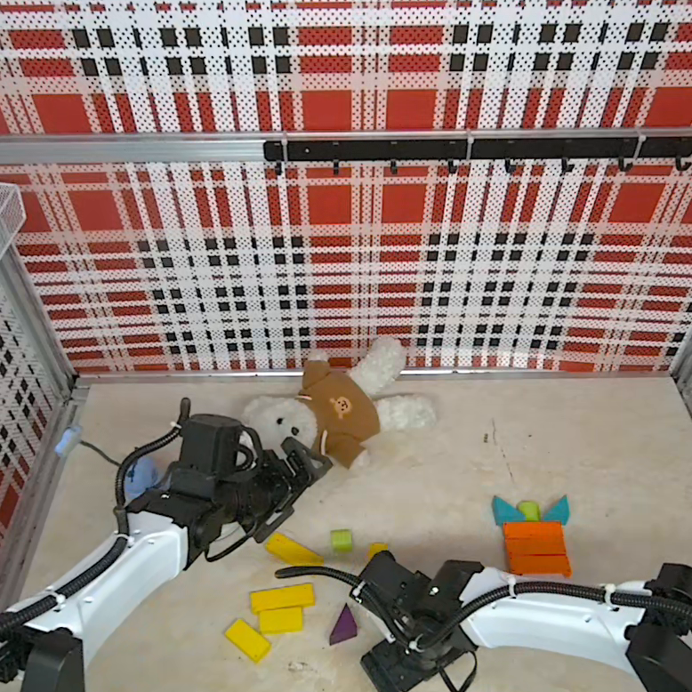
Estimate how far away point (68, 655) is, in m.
0.44
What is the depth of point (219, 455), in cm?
70.2
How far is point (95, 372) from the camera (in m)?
1.28
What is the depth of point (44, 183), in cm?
97.2
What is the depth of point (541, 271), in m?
1.13
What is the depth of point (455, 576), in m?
0.65
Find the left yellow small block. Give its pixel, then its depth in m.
(249, 640), 0.906 m
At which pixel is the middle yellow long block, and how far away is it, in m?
(291, 597), 0.950 m
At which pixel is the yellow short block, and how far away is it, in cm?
(273, 621), 91.5 cm
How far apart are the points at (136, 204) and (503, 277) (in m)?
0.62
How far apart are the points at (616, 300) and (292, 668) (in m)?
0.84
